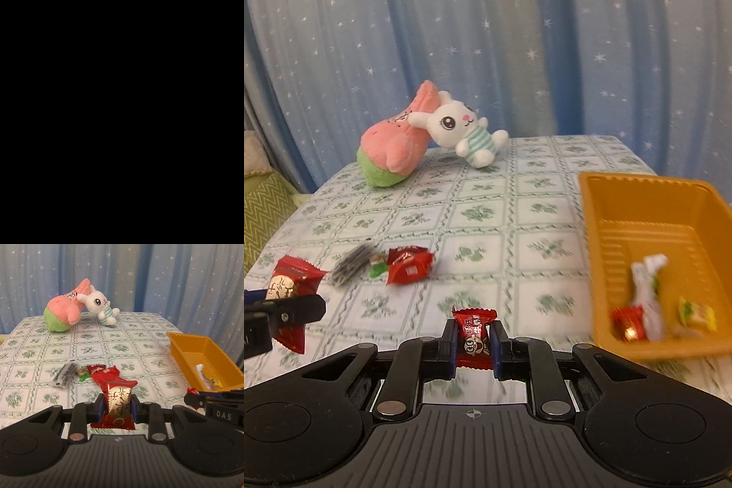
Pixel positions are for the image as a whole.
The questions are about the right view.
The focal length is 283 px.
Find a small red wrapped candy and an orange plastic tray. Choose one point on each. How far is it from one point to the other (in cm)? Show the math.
Small red wrapped candy: at (474, 334), depth ≈ 12.5 cm
Orange plastic tray: at (598, 241), depth ≈ 24.5 cm
Gap across the image ≈ 12.8 cm
Depth gap = 24.5 - 12.5 = 12.0 cm
Distance = √(gap across the image² + depth gap²) = √(12.8² + 12.0²) = 17.5 cm
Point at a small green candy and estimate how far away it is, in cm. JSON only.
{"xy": [379, 268], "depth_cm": 36.0}
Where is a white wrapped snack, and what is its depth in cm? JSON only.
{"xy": [649, 296], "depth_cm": 22.8}
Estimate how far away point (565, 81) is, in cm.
62.5
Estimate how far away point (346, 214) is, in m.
0.51
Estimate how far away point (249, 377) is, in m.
0.25
